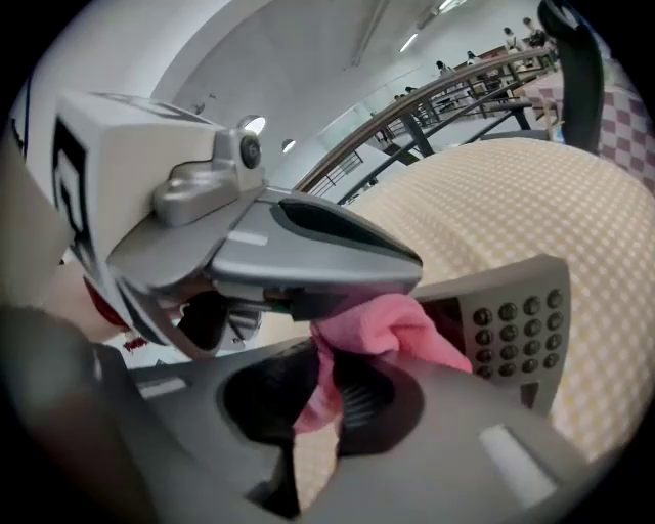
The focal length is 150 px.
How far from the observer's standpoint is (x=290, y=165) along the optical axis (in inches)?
195.47

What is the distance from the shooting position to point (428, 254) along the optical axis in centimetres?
20.7

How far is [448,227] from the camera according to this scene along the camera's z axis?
20.2cm

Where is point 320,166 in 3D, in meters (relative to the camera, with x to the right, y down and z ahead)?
(-0.033, -0.452, 0.654)

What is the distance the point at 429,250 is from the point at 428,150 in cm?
76.7

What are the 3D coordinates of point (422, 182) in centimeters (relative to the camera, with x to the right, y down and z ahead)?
(24.4, -20.8, 33.8)

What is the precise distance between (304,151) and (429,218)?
6.093m

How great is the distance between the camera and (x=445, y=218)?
0.217 metres

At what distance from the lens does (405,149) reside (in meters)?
0.641

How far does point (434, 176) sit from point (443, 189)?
87mm

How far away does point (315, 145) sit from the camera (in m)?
4.808

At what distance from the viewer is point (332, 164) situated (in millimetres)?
647

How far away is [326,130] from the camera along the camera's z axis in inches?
180.37

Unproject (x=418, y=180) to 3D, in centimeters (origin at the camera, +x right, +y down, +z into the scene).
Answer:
(24.6, -22.5, 35.9)

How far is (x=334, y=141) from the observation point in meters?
4.881
